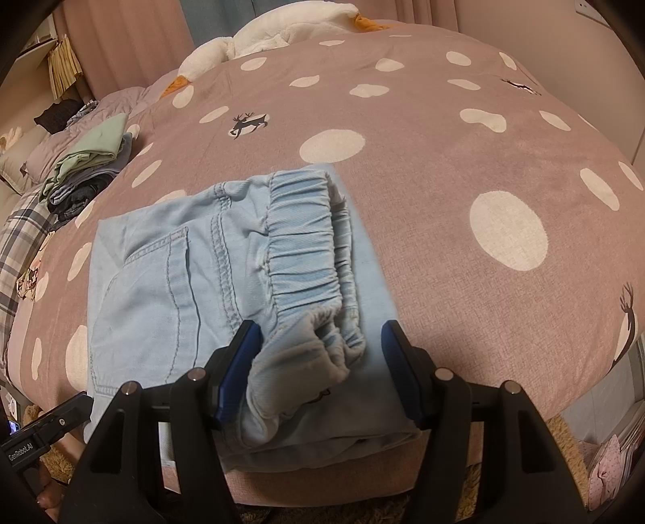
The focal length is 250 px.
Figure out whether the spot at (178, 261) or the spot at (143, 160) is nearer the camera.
The spot at (178, 261).
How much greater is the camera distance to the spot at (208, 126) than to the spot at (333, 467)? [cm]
28.8 cm.
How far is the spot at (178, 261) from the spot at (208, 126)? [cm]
38.0 cm.
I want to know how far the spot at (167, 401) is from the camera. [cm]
6.2 cm.
